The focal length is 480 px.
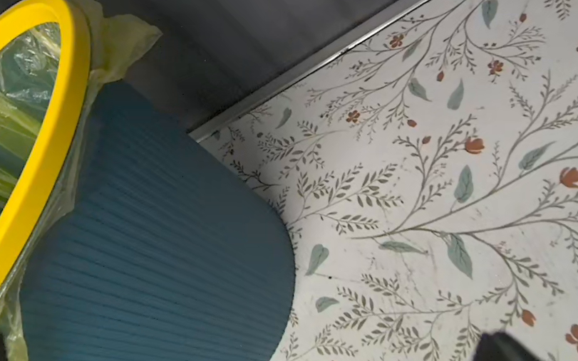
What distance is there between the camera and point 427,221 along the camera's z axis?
43.8 centimetres

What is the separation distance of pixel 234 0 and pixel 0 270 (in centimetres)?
38.4

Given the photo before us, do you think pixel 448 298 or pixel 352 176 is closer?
pixel 448 298

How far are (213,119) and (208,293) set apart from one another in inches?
12.93

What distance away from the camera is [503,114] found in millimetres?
430

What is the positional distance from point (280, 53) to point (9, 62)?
0.322m

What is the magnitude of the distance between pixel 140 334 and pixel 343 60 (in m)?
0.351

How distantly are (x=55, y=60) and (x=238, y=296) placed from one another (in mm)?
241

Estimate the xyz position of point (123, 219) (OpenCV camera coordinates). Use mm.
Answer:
(-105, 21, 301)

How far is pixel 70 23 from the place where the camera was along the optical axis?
0.281 metres

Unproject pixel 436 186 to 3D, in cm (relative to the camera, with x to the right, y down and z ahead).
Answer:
(12.6, 0.1, 44.2)

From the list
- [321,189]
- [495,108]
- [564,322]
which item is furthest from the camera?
[321,189]

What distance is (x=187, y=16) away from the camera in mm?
528

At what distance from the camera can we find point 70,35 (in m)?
0.272

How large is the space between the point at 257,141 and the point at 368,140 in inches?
5.73

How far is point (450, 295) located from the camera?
1.342 feet

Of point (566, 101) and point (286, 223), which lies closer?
point (566, 101)

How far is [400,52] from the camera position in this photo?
0.513 m

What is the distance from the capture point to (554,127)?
40.6 cm

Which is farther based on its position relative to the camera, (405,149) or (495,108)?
(405,149)

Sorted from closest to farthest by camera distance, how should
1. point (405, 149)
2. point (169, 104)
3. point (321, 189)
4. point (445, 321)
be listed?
1. point (445, 321)
2. point (405, 149)
3. point (321, 189)
4. point (169, 104)

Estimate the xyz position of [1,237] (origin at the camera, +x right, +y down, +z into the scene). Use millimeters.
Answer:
(-139, 25, 227)

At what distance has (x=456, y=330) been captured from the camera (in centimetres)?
39.9
